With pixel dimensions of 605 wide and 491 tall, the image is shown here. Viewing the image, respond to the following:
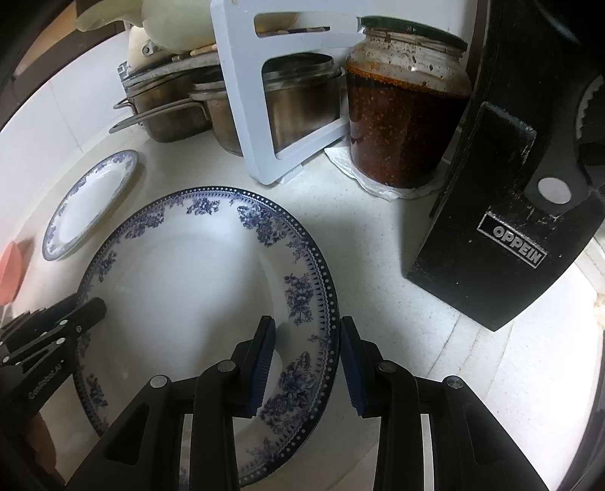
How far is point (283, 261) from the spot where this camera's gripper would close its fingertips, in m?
0.040

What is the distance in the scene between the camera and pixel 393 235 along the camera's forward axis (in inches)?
6.38

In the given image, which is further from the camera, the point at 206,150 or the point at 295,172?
the point at 206,150

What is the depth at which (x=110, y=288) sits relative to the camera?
0.139 meters

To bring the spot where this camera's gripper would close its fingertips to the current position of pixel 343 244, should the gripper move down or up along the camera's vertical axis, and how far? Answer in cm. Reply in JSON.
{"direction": "up", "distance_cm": 4.7}

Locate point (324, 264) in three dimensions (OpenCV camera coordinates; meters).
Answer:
(0.010, 0.003, 0.131)

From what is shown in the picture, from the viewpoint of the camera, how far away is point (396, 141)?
146mm

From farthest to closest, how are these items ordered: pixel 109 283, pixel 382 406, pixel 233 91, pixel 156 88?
1. pixel 156 88
2. pixel 109 283
3. pixel 233 91
4. pixel 382 406

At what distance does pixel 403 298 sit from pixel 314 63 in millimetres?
199

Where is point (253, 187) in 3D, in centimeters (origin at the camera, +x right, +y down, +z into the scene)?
(-4.7, -6.5, 19.7)

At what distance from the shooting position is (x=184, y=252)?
156 millimetres

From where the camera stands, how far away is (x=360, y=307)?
0.446 ft

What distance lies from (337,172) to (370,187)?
3.8cm

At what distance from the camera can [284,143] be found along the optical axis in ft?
0.658

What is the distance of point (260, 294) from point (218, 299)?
0.092ft

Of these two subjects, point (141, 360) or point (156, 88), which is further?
point (156, 88)

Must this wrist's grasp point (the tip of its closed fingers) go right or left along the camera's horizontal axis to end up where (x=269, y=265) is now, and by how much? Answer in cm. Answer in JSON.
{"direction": "left", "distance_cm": 2.4}

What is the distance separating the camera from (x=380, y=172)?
6.89 inches

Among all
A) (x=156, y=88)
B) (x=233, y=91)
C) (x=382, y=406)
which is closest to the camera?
(x=382, y=406)

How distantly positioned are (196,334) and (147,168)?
0.250 meters

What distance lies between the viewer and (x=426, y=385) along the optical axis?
68 mm

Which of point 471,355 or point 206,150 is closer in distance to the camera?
point 471,355

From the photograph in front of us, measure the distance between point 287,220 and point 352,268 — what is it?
53 mm

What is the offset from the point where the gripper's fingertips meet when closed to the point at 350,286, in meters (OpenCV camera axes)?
(0.026, -0.020, 0.014)

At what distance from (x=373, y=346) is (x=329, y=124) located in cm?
20.5

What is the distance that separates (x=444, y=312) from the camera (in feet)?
0.425

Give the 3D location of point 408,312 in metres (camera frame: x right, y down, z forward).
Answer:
(0.063, 0.032, 0.132)
